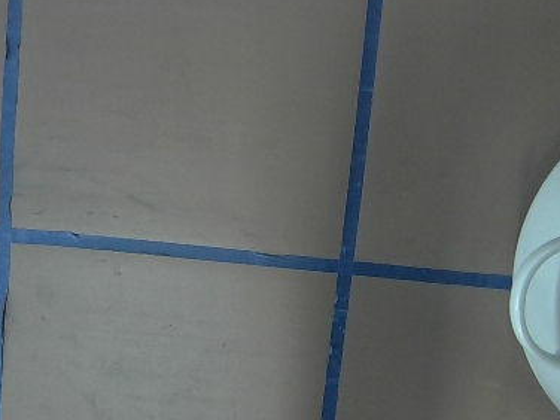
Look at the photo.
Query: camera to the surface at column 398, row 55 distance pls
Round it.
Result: 46 centimeters
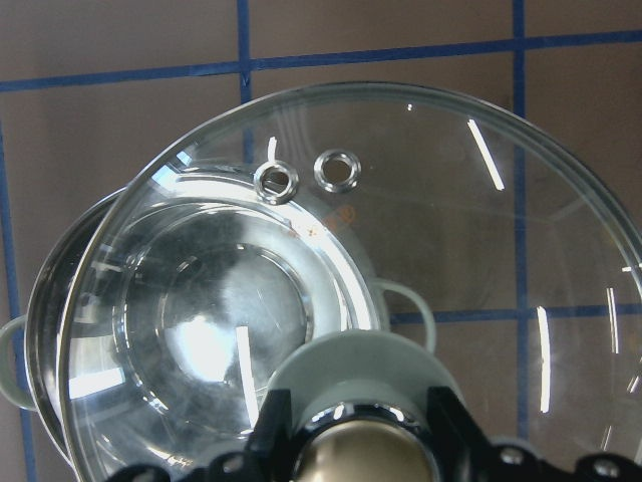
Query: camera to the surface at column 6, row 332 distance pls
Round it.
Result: 34 centimeters
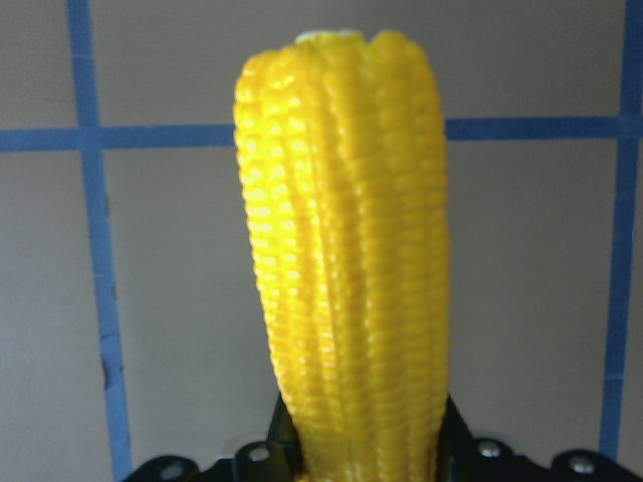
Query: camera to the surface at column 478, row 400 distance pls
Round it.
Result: 22 centimeters
